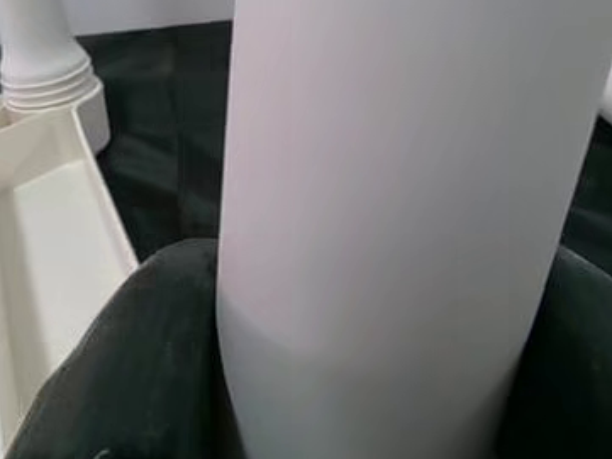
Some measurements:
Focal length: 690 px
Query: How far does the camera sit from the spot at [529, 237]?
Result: Approx. 6.2 centimeters.
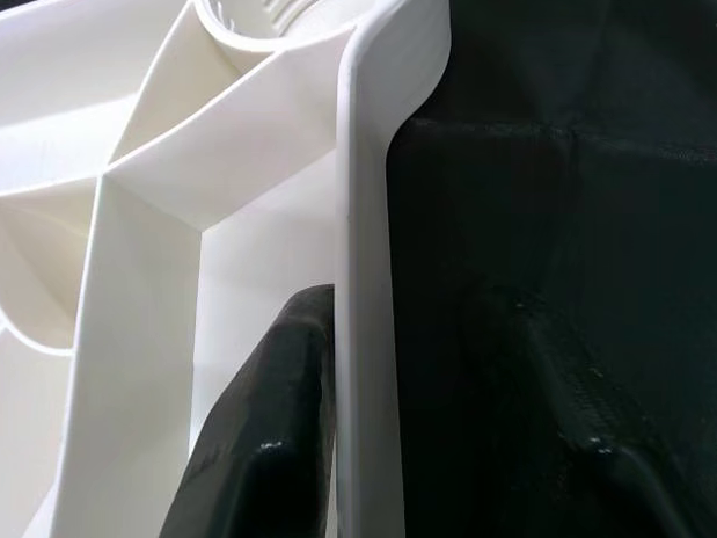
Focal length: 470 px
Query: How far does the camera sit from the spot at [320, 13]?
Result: Approx. 12.7 centimeters.
